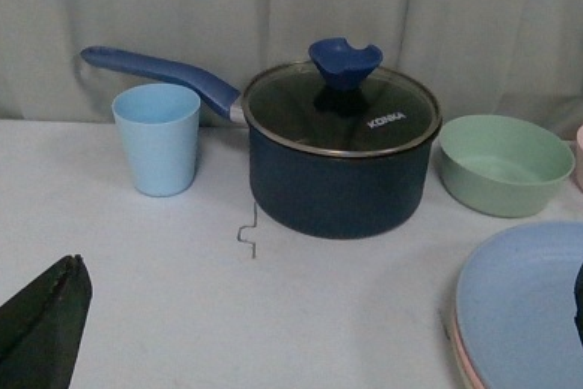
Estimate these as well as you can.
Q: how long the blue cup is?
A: 10.2 centimetres.
